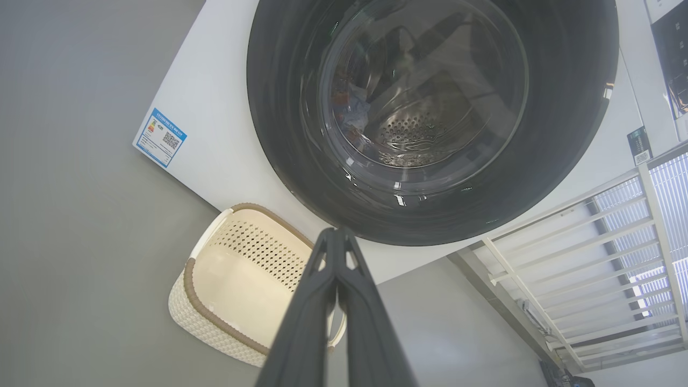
1. From the camera, how far is the white railing seen at (591, 226)?
132.7 cm
2. From where this photo was taken, how far away is the perforated steel drum seen at (408, 127)?
43.1 cm
3. how far away is the surface at (233, 26) from the camera in this shot
35.4 cm
4. Let me know the depth of the surface at (177, 158).
50.3 cm
5. Is the surface at (348, 23) further back in the scene than the surface at (260, 207)? Reply YES or NO.
NO
6. what is distance of the surface at (77, 355) to the camera
29.0 cm
